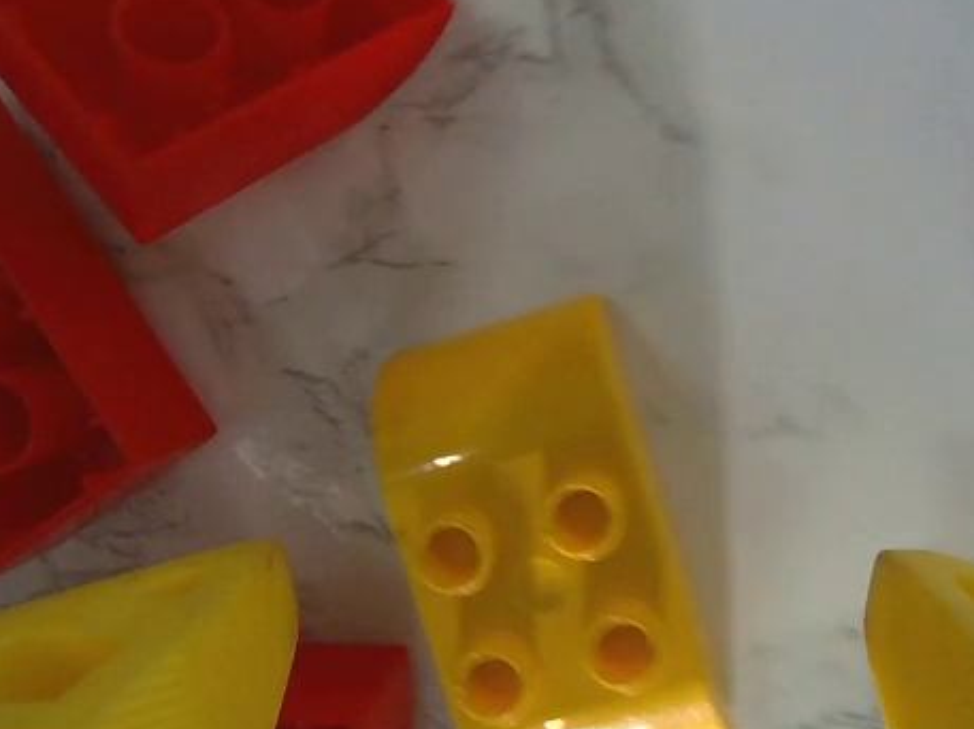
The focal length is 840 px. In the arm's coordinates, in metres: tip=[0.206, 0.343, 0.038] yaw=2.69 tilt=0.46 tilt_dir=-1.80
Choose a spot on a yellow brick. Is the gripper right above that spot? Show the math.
Yellow brick: at (538, 540)
Where the gripper would land: (587, 575)
Gap right in the image ≈ -0.005 m
Gap up in the image ≈ 0.004 m
Image right, in the arm's axes = (cos(yaw), sin(yaw)) = (cos(2.69), sin(2.69)) = (-0.900, 0.436)
Image up, in the arm's axes = (-sin(yaw), cos(yaw)) = (-0.436, -0.900)
Move = gap right × image right + gap up × image up = -0.005 × (-0.900, 0.436) + 0.004 × (-0.436, -0.900) = (0.003, -0.006) m
Goal = tip + move = (0.206, 0.343) + (0.003, -0.006) = (0.209, 0.337) m
Length of the move = √(0.003² + (-0.006)²) = 0.007 m
Lined up (within 0.02 m)? 0.007 < 0.02, so yes
